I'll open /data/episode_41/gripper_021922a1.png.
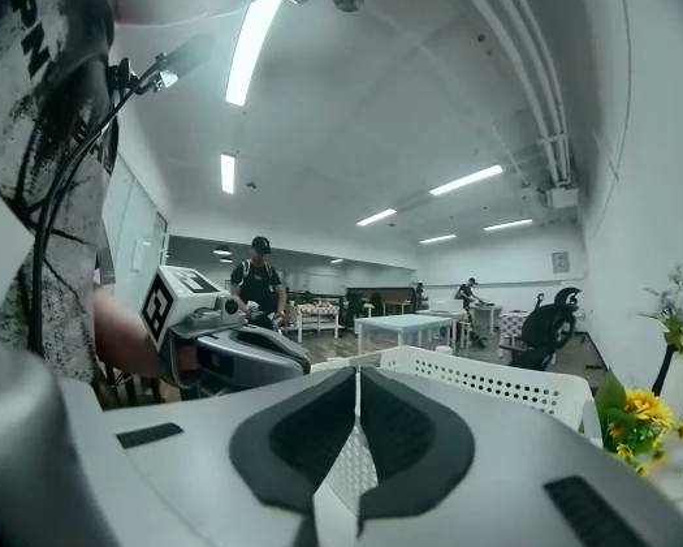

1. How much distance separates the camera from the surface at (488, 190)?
367 centimeters
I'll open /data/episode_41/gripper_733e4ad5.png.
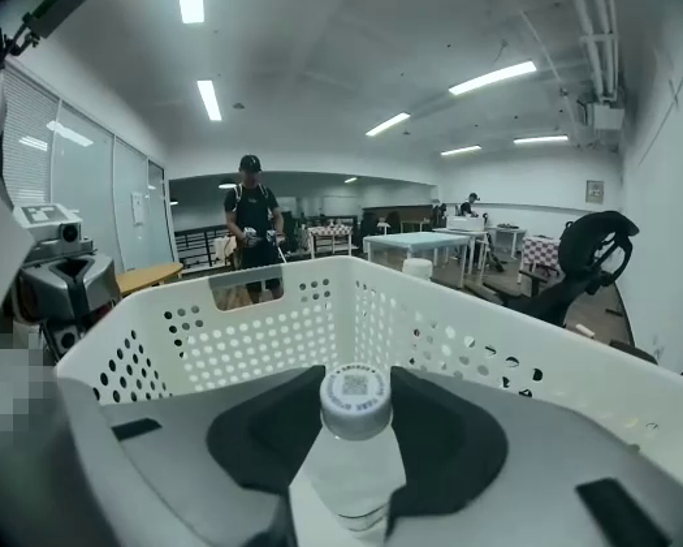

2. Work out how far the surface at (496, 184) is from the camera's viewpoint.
462 centimeters
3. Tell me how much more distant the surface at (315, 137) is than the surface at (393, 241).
234 centimeters
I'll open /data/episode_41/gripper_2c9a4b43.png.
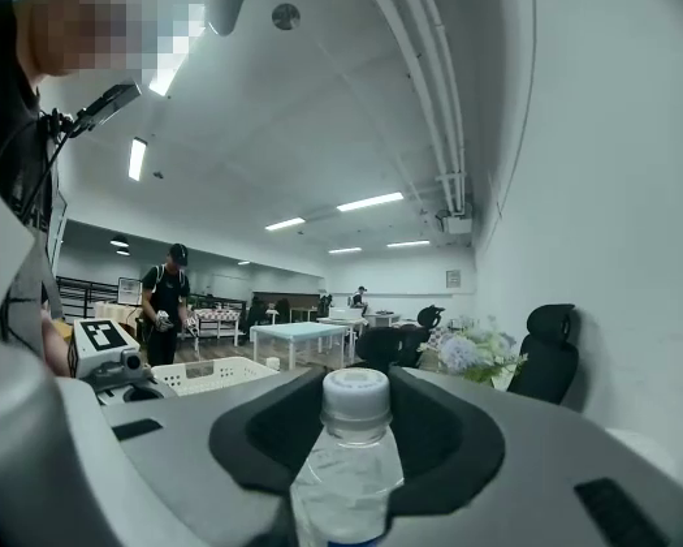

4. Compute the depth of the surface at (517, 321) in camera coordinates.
136 centimeters
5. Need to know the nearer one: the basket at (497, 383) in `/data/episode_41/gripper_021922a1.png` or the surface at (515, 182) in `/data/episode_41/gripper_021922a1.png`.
The basket at (497, 383) in `/data/episode_41/gripper_021922a1.png`
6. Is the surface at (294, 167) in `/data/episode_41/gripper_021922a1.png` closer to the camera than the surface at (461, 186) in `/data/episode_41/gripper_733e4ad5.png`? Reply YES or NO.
YES
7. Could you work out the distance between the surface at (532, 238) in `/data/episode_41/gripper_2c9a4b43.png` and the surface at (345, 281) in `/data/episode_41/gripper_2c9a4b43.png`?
585 centimeters
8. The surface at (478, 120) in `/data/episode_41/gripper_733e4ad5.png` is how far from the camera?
340 centimeters
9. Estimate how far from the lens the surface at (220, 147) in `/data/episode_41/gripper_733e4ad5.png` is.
379 centimeters
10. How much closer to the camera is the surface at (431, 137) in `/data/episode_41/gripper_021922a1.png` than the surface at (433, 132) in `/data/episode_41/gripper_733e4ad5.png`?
171 centimeters
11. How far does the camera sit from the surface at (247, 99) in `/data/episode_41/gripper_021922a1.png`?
219 centimeters
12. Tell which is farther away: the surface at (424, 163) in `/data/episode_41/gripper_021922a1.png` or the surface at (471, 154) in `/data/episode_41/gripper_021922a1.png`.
The surface at (424, 163) in `/data/episode_41/gripper_021922a1.png`
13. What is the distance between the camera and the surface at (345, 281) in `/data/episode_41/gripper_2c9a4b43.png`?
668 centimeters
